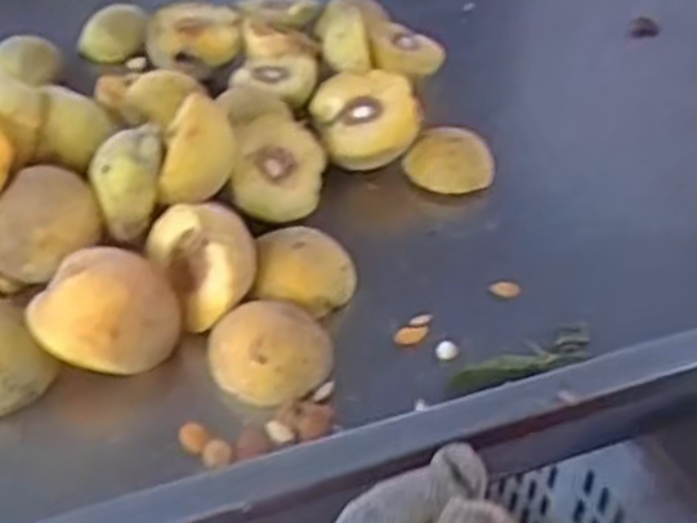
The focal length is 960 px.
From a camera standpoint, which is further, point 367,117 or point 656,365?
point 367,117

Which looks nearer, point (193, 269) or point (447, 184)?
point (193, 269)

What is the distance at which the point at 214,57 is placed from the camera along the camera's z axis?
791 millimetres

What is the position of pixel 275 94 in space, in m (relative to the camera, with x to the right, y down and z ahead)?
(-0.054, -0.123, 0.708)

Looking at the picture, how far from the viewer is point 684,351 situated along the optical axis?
0.479 metres

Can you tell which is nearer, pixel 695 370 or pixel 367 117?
pixel 695 370

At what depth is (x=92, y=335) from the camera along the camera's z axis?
1.603 ft

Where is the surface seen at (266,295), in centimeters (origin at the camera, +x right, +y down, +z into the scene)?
(-4.6, 1.9, 53.1)

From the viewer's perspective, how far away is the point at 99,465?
19.48 inches

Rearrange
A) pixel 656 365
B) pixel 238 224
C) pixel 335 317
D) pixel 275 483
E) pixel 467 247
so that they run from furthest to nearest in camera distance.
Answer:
pixel 467 247, pixel 335 317, pixel 238 224, pixel 656 365, pixel 275 483

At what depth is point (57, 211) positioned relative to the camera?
1.788ft

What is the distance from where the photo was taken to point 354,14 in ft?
2.566

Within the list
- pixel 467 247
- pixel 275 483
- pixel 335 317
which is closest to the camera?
pixel 275 483

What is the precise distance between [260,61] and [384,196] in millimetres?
164

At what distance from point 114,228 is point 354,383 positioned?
172 mm

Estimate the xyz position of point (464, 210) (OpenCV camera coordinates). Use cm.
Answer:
(8.1, -3.5, 67.1)

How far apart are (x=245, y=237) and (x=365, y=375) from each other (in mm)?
100

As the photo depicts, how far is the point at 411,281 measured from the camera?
0.669 metres

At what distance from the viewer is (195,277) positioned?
54.3cm

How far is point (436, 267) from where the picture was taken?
0.663m

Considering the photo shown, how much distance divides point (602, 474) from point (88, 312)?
1.268ft

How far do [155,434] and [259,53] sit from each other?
377 millimetres

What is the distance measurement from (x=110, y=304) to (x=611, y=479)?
0.379 metres
